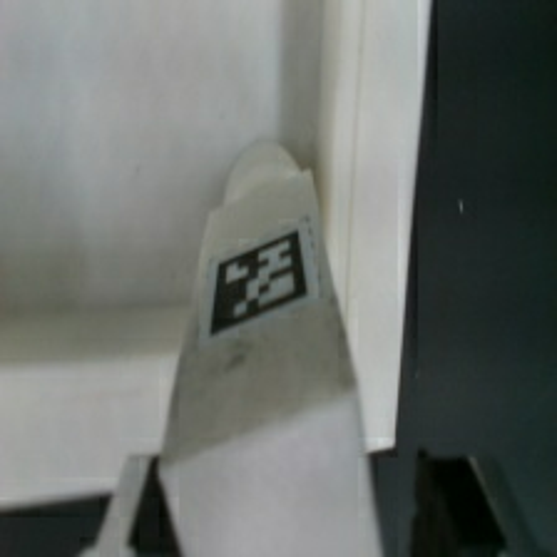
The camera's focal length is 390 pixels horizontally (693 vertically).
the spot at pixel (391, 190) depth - 5.0 inches
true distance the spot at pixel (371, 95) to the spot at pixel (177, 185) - 2.8 inches
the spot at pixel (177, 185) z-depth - 5.7 inches
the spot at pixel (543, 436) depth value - 7.4 inches
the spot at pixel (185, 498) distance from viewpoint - 2.6 inches
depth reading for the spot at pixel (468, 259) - 6.6 inches
